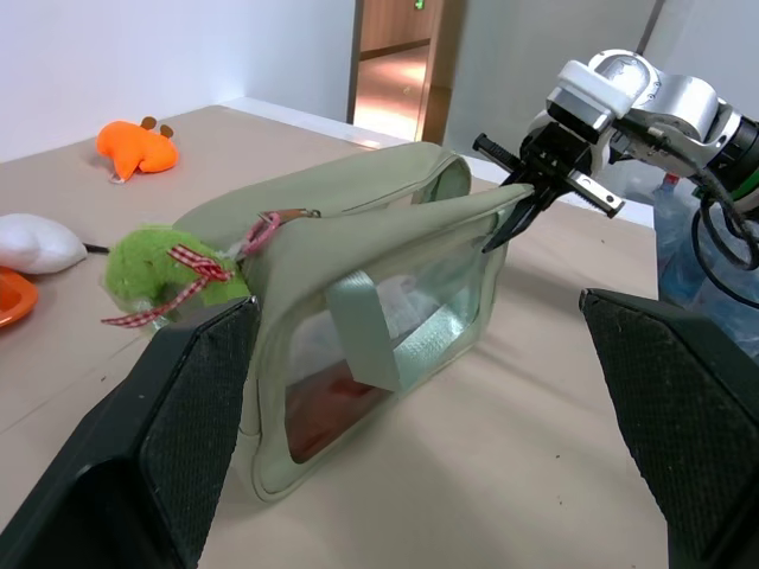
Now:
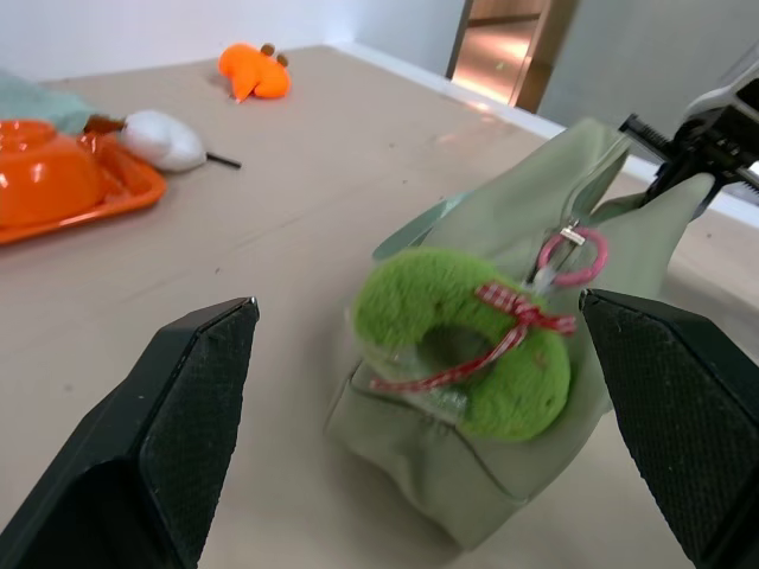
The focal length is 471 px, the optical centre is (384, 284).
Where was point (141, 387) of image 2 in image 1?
on the gripper
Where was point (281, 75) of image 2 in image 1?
[167, 147]
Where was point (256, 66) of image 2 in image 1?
[138, 142]
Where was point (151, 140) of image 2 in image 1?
[13, 249]
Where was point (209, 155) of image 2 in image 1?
[90, 248]
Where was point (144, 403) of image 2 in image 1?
on the gripper
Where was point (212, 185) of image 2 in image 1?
[95, 281]
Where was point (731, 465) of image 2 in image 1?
on the gripper
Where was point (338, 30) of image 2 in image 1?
[229, 88]
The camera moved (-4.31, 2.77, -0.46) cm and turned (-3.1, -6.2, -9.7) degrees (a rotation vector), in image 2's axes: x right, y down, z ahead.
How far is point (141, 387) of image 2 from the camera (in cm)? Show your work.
Match in image 1: it moves with the camera, so can't triangulate
Depth by eye ≈ 6.5 cm
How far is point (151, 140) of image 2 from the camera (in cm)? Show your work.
Match in image 1: (13, 249)
Lens distortion: too large to triangulate
Depth by eye ≈ 39.0 cm
